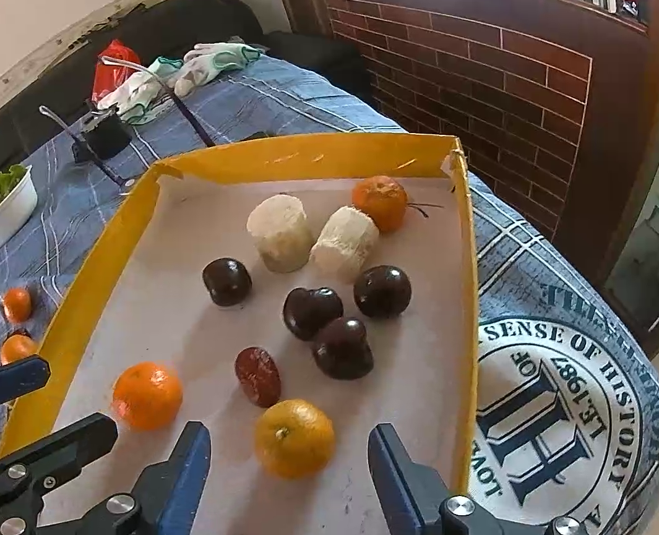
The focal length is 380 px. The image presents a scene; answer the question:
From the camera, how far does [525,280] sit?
19.6 cm

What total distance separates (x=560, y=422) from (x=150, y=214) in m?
0.31

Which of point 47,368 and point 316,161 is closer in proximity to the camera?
point 47,368

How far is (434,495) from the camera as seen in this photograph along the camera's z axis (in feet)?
0.24

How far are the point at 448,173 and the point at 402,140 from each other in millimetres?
37

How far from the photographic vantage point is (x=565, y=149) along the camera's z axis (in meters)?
0.70

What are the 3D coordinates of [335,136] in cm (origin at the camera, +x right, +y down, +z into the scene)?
(0.6, -8.8, 24.5)

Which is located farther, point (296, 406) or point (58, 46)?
point (58, 46)

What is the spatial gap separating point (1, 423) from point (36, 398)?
110 mm

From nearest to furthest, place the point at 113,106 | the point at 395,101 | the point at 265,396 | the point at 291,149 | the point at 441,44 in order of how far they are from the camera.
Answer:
1. the point at 265,396
2. the point at 291,149
3. the point at 113,106
4. the point at 441,44
5. the point at 395,101

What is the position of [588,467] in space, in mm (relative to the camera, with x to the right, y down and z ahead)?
(125, 84, 128)

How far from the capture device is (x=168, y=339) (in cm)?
21.3

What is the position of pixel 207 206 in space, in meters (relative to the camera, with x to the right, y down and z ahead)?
(-0.093, -0.049, 0.284)

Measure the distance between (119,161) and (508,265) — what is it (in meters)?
0.45

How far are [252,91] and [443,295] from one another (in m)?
0.35

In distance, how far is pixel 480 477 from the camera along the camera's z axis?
0.14 metres

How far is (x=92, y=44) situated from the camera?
1.16 m

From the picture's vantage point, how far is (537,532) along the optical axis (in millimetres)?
60

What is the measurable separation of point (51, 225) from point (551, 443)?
510 mm

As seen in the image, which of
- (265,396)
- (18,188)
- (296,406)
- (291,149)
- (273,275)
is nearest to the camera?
(296,406)

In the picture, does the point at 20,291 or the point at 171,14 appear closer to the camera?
the point at 20,291

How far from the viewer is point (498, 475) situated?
138 mm

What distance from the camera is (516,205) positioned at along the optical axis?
0.93m
